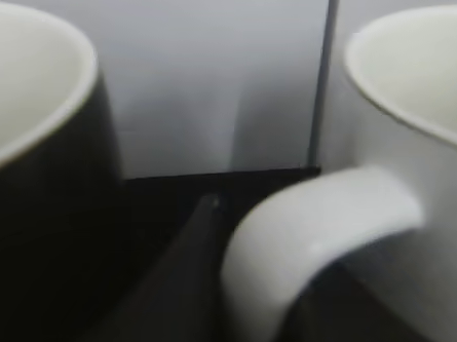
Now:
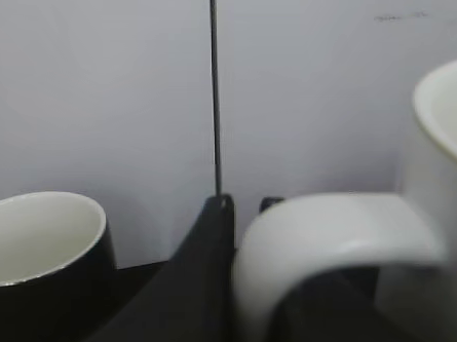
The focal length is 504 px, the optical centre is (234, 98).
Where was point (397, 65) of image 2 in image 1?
out of view
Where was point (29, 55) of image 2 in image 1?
out of view
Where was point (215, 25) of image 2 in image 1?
out of view
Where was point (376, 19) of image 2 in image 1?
out of view
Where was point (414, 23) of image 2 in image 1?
out of view
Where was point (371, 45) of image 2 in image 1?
out of view
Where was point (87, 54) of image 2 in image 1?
out of view
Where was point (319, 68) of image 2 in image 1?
out of view
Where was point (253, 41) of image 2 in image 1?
out of view
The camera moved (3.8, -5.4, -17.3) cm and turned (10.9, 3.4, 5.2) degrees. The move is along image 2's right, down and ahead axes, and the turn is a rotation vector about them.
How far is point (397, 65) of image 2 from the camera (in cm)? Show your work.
In image 1: out of view, so can't triangulate
Depth ≈ 43.2 cm
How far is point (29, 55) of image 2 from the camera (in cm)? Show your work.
In image 1: out of view, so can't triangulate
Depth ≈ 36.2 cm
